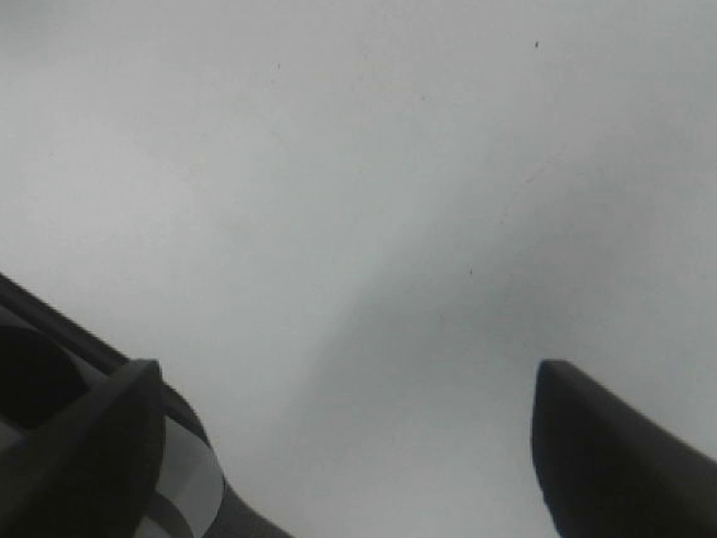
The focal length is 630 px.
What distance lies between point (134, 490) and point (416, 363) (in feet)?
0.607

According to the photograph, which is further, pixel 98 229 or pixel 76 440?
pixel 98 229

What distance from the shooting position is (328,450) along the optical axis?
279mm

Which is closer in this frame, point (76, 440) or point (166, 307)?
point (76, 440)

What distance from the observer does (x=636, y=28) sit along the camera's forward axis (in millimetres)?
276

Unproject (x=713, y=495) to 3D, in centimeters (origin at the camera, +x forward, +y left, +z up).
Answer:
(7.8, -4.2, -2.7)

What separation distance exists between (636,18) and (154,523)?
293 millimetres

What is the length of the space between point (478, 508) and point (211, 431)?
0.398ft

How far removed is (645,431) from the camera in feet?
0.309

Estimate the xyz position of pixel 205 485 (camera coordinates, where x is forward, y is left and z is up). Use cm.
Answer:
(27.6, 6.5, -9.2)

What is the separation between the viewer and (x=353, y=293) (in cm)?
27.6

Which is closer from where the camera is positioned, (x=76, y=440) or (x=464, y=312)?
(x=76, y=440)

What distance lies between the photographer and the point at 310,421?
0.912 ft

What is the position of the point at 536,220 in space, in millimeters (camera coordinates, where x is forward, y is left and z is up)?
(279, -78, 22)

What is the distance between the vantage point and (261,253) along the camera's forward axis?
0.892 feet

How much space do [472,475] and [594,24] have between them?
0.205 metres

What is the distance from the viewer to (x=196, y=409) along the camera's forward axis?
0.902ft

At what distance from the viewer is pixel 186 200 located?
267mm

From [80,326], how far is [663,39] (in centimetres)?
28.1

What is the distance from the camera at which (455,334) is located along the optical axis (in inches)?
11.02

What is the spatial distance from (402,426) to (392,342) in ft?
0.121
